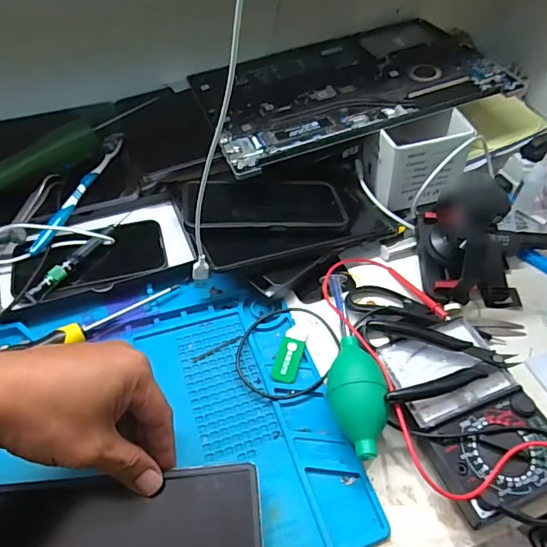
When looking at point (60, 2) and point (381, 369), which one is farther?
point (60, 2)

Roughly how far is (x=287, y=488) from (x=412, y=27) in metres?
0.64

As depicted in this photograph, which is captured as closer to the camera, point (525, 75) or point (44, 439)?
point (44, 439)

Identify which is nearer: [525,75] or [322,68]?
[322,68]

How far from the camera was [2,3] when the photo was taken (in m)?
0.49

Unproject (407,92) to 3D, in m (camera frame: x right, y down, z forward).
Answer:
(0.160, -0.217, 0.543)

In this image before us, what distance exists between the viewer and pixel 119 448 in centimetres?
30.1

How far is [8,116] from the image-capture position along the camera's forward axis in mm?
550

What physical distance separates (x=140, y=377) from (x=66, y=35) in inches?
18.66

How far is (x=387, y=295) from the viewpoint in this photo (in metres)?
0.48

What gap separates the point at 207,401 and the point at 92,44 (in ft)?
1.57

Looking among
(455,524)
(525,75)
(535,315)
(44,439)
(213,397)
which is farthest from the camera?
(525,75)

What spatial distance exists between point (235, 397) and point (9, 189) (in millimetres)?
335

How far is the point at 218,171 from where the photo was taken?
0.51 metres

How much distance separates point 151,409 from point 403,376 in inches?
8.22

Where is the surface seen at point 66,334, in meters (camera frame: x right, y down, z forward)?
(-0.182, 0.053, 0.400)

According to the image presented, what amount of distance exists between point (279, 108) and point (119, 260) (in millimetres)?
256

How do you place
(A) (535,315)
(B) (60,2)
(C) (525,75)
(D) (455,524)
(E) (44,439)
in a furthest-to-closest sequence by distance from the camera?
(C) (525,75) → (B) (60,2) → (A) (535,315) → (D) (455,524) → (E) (44,439)

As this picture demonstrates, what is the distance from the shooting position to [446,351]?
398 millimetres

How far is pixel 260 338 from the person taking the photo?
44.0cm

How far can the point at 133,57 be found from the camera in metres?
0.62

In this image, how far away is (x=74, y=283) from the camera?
18.00 inches

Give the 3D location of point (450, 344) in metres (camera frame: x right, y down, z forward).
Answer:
(0.155, 0.062, 0.398)
